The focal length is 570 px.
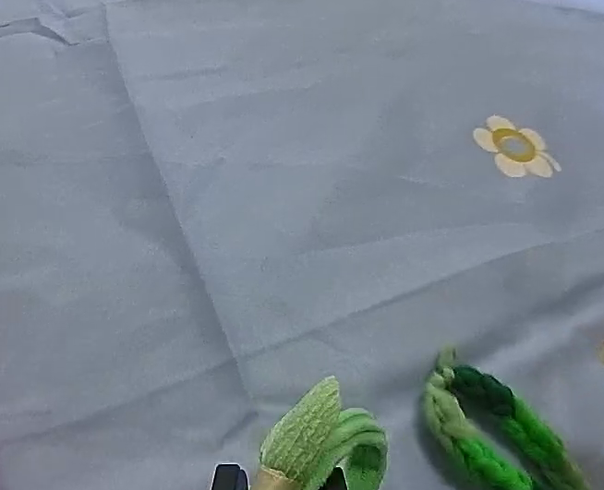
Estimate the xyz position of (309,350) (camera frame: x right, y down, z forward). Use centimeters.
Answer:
(0.3, 3.5, 18.7)

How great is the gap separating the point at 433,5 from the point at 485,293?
0.235m

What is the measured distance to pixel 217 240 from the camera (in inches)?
8.05

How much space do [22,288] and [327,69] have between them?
0.603 feet

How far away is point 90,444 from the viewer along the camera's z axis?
0.498 feet

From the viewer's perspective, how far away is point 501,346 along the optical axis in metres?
0.207

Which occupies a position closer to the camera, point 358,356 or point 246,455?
point 246,455

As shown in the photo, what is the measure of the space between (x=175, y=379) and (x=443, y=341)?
0.097 meters

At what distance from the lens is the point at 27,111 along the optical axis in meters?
0.225

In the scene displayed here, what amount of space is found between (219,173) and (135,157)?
3.4cm

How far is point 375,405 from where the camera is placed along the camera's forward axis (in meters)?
0.181

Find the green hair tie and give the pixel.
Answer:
[312, 471]

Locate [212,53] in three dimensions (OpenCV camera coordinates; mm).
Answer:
(-43, -96, 271)

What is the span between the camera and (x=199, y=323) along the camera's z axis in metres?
0.184

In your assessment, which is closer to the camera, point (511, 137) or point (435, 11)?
point (511, 137)

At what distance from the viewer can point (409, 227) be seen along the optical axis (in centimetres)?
23.1

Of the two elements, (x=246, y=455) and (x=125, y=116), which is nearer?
(x=246, y=455)

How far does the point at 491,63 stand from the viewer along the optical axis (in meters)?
0.335
